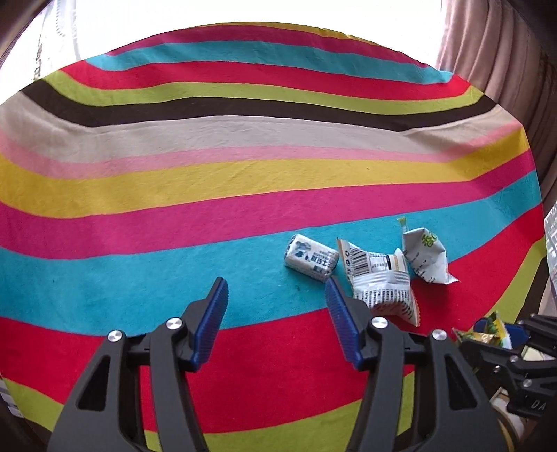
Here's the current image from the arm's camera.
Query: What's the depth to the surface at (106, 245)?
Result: 13.7 centimetres
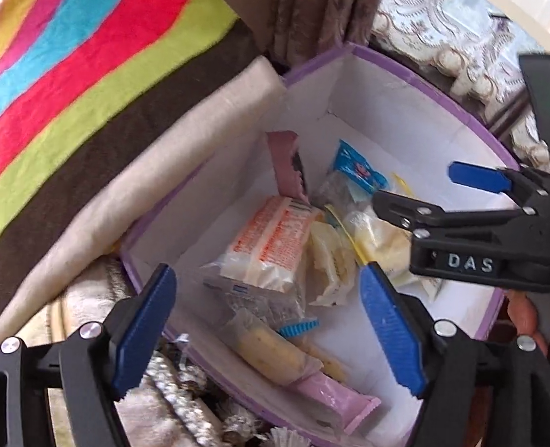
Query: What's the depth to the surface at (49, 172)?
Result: 16.9 centimetres
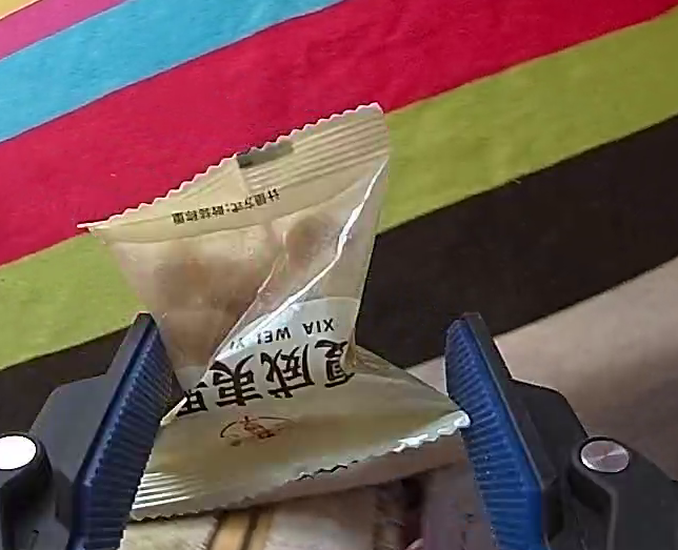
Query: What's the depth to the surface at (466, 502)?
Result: 17.7 centimetres
